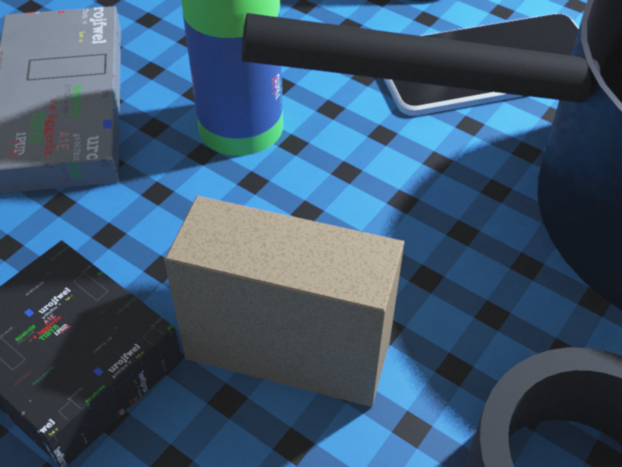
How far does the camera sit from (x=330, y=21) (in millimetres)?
609

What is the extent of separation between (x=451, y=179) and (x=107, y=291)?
220mm

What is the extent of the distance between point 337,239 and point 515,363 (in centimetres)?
12.7

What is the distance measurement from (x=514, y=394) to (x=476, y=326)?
0.082m

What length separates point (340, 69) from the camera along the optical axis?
0.383 meters

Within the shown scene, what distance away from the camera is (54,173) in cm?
49.1

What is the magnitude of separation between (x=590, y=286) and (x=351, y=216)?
0.140m

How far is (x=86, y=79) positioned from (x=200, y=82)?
3.72 inches

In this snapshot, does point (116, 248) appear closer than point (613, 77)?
Yes

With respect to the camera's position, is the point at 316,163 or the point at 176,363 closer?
the point at 176,363

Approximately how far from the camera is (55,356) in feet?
1.278

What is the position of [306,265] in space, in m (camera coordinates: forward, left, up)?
(0.358, 0.002, -0.014)

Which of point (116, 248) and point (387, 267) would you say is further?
point (116, 248)

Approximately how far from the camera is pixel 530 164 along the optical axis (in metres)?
0.516

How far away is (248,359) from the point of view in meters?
0.407

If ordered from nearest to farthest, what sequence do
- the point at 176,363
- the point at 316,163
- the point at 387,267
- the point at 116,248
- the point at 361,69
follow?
the point at 387,267 → the point at 361,69 → the point at 176,363 → the point at 116,248 → the point at 316,163

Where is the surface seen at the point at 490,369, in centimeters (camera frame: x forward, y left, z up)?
(42.2, -9.2, -7.0)

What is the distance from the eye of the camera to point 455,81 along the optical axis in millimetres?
391

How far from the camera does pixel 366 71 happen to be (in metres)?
0.385

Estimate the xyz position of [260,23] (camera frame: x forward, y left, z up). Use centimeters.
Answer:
(37.0, 2.3, 9.4)

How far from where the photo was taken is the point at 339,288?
1.148 feet

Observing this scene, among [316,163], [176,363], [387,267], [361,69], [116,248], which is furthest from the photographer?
[316,163]

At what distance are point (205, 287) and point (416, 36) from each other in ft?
0.503
